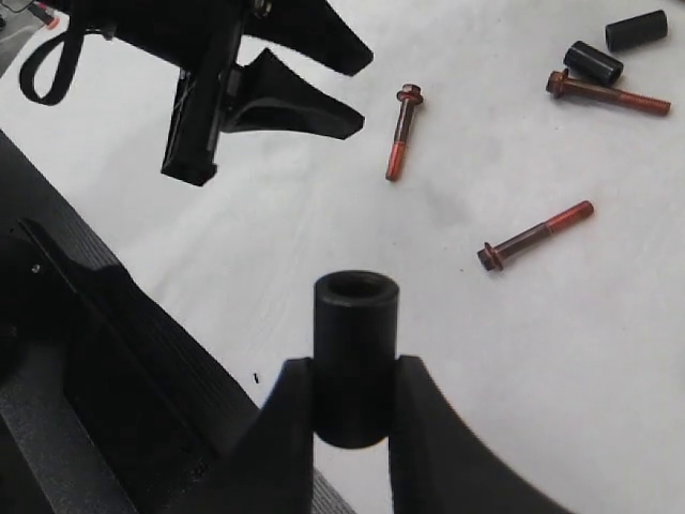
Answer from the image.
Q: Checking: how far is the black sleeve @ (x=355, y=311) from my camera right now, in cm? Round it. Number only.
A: 10
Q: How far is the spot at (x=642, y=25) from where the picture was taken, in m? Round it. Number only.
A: 0.34
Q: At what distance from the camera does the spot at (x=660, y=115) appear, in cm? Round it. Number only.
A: 33
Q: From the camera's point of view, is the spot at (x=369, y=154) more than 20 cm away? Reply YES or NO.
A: YES
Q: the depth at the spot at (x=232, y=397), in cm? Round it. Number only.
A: 39
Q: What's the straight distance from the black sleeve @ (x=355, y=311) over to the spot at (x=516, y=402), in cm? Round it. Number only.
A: 25
